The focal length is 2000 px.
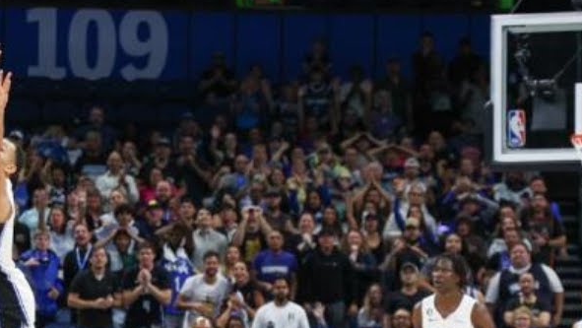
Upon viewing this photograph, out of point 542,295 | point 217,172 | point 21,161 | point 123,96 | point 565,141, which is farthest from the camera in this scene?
point 123,96

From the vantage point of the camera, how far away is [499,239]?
22.6 m

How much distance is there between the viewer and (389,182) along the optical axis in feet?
84.2

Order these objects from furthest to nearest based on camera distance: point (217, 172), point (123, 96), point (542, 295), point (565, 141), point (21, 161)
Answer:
1. point (123, 96)
2. point (217, 172)
3. point (542, 295)
4. point (565, 141)
5. point (21, 161)

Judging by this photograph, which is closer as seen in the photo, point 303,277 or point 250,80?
point 303,277

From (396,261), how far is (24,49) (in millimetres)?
10038

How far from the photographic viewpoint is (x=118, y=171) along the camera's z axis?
24276 millimetres

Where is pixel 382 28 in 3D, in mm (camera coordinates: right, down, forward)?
(1410, -2097, 31207)

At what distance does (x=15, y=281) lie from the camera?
11.5 metres

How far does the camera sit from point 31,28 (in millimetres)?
30323

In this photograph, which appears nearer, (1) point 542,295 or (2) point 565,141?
(2) point 565,141

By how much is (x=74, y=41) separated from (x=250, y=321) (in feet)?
34.1

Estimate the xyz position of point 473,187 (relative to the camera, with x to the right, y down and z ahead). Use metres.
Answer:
(2.20, 0.29, 24.40)

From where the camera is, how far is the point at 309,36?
3120cm

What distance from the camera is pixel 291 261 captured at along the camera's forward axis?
2216cm

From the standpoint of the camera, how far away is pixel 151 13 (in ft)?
101

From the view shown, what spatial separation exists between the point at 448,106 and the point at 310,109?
1.99 m

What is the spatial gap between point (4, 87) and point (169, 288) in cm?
1043

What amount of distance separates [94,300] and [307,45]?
10.9 meters

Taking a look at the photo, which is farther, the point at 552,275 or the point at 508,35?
the point at 552,275

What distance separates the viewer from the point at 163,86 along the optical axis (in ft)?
99.3

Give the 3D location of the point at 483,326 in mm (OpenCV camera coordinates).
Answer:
(1406, 1192, 14764)

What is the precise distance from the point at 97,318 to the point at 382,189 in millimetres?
4702
